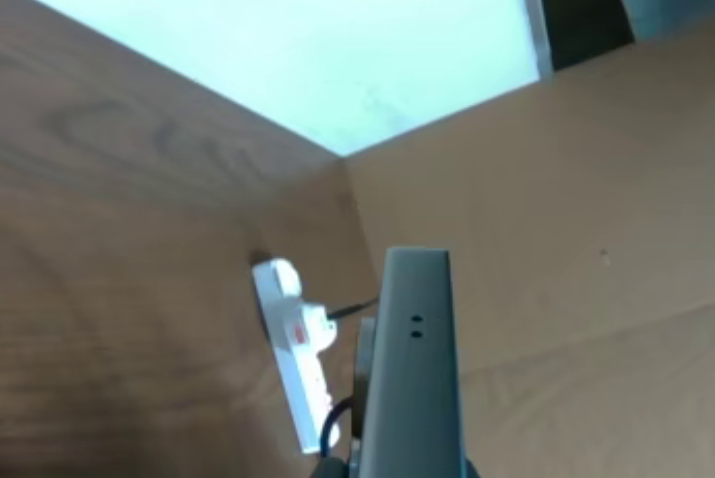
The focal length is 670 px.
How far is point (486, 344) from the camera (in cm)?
104.8
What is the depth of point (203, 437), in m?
0.549
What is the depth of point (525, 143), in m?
1.051
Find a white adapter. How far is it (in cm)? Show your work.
Position in the image: (302, 330)
Edges: (281, 258), (326, 414)
Size in pixels = √((326 − 281)² + (414 − 258)²) = 162 px
True size ≈ 17.5 cm
Depth = focal length × true size ÷ size in pixels = 670 × 17.5 ÷ 162 = 72.4 cm
